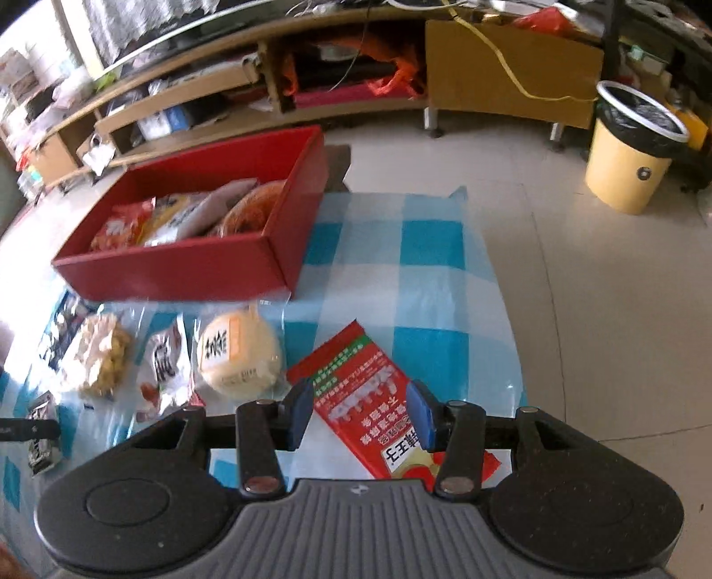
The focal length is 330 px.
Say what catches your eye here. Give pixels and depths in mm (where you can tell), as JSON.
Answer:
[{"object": "white-red packet", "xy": [163, 360], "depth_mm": 233}, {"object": "cracker bag", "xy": [100, 356], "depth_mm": 228}, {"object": "round pale bun pack", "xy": [240, 352], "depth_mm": 193}, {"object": "yellow bin", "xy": [632, 156]}, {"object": "red snack packet", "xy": [374, 409], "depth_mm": 201}, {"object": "red box", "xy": [178, 267], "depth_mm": 235}]

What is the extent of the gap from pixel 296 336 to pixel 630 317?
62.2 centimetres

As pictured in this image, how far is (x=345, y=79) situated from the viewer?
2.361ft

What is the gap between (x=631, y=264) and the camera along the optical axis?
0.55 meters

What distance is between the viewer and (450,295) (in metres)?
0.25

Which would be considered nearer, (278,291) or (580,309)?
(278,291)

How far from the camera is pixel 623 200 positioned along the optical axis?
1.972ft

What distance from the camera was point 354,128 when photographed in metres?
0.92

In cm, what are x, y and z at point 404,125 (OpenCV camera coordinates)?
(13.8, -56.2, 89.5)

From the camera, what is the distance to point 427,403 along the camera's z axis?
106 mm

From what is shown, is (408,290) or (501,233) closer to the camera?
(408,290)

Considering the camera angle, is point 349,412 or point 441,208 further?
point 441,208

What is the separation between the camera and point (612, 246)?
1.900 ft

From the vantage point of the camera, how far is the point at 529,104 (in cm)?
61.2

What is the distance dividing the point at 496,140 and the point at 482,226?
0.39 metres

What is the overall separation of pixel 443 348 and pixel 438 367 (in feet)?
0.05

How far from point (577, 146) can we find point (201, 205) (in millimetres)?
1044

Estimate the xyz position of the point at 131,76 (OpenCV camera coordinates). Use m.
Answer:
(-0.840, -0.860, 0.768)
